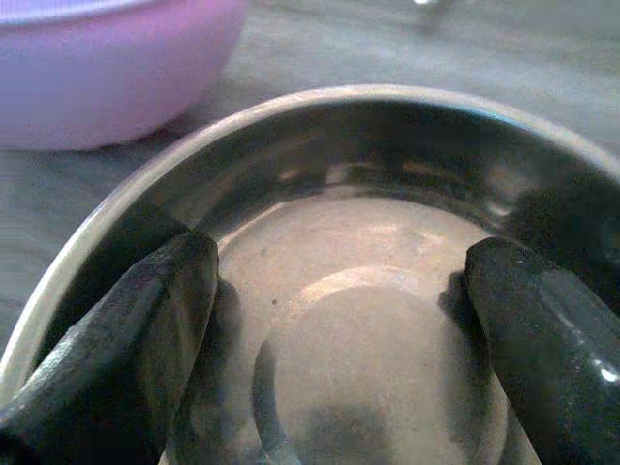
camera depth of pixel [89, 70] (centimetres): 9.3
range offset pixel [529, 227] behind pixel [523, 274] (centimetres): 3.7
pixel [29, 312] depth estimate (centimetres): 7.3
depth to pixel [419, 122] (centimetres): 10.6
